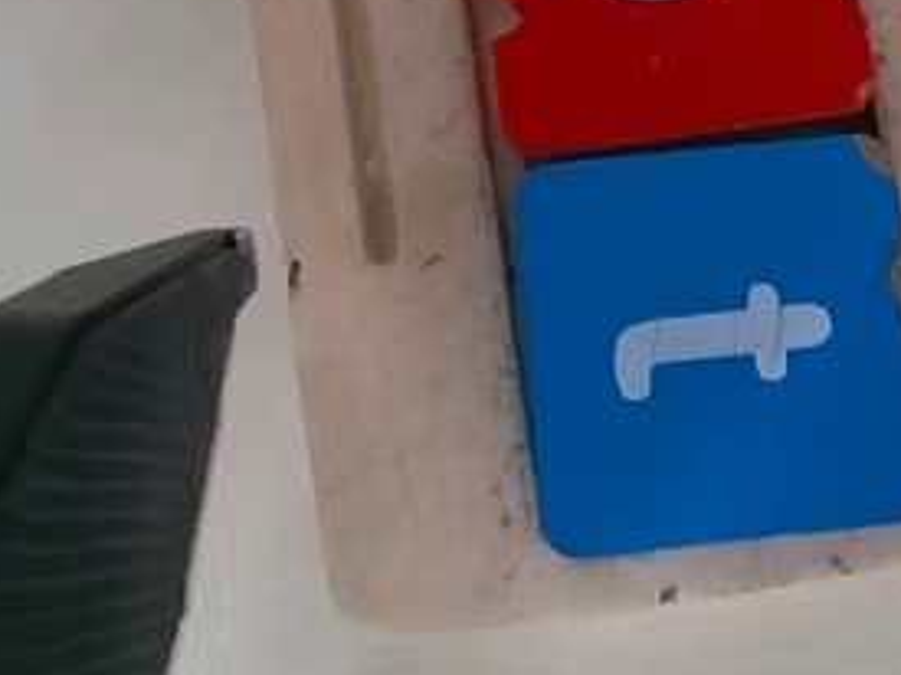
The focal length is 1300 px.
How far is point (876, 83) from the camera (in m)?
0.111
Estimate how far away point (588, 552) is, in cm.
10.3
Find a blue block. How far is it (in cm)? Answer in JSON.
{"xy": [725, 365], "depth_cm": 10.3}
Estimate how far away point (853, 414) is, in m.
0.103
